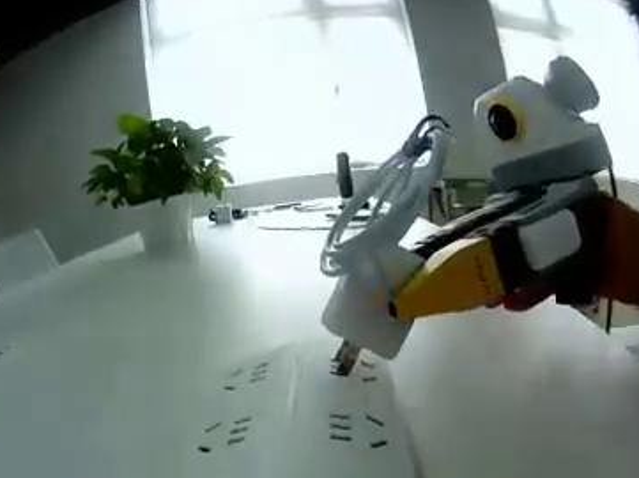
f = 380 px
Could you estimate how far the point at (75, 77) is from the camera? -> 2.079 metres
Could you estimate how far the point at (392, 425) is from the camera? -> 0.126 metres
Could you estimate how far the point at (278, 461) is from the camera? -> 0.106 metres
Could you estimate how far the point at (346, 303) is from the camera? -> 0.159 metres
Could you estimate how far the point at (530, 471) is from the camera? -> 0.119 metres
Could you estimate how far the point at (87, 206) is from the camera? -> 2.201 metres
